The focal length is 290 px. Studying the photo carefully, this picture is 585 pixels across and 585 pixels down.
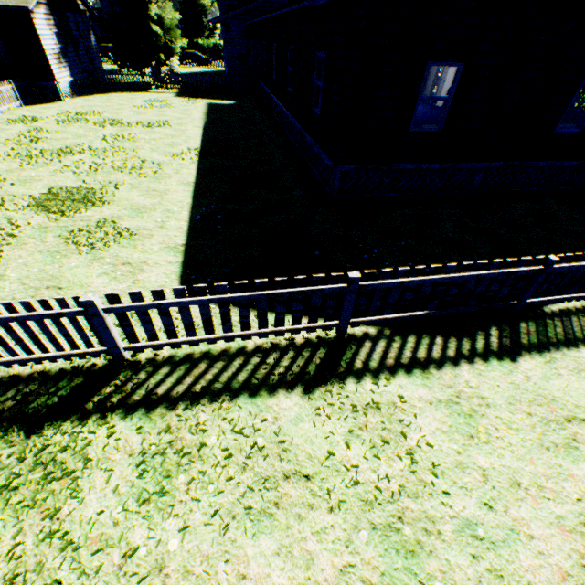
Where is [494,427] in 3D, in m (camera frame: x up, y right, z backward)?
(-1.83, 2.74, -3.98)

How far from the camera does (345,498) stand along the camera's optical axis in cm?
329

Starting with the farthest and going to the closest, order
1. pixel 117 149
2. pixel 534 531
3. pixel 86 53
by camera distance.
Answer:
pixel 86 53 → pixel 117 149 → pixel 534 531

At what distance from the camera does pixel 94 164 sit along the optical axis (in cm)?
1089

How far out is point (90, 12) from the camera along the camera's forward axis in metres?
24.0

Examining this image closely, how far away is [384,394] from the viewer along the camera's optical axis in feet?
14.0

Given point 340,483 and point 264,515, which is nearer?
point 264,515

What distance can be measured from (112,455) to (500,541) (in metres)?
4.40

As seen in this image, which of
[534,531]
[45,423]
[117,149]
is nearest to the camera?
[534,531]

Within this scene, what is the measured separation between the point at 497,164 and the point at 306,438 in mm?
10559

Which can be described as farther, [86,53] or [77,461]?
[86,53]

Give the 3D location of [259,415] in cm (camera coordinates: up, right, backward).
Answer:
(-167, -45, -396)

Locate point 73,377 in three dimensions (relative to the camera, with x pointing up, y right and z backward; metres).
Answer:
(-1.25, -3.19, -4.26)

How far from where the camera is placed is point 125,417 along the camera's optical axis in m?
3.84

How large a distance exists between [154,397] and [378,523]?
3183mm

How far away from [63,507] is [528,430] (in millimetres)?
5727

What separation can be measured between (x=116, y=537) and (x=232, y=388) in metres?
1.90

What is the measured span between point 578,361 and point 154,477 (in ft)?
21.7

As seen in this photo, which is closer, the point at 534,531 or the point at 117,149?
the point at 534,531

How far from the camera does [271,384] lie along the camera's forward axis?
432 centimetres

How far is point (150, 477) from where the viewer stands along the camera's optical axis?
3357mm

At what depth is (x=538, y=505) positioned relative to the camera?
131 inches

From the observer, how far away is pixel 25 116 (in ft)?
51.8
